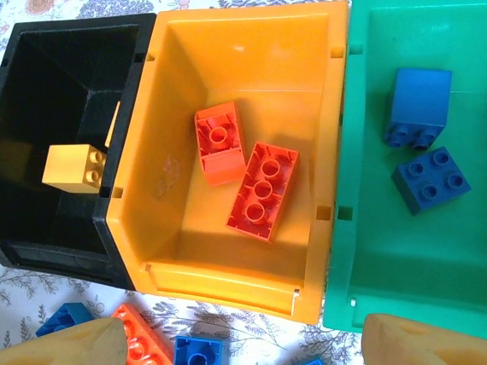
Tell me the along-axis distance from the gripper's tips to the black plastic bin @ (65, 72). Answer in millimeters. Leave out the unit.
Answer: 237
Q: in the tool frame, how should the end effector translate to align with the orange rectangular plastic bin @ (272, 60)? Answer in millimeters. Leave out the unit. Use signs: + is left and down.
Answer: [-23, -65]
How far back from the lens is the orange rectangular plastic bin @ (272, 60)? Answer in millimeters. Leave out the unit.
Answer: 228
How far off are the gripper fingertips from the yellow brick @ (75, 166)? Answer in millimeters. Leave out the unit.
Answer: 218
Horizontal and vertical move so the jaws point at the black plastic bin @ (65, 72)? Answer in millimeters. Leave out the unit. Positive means left and down.
Answer: [+149, -54]
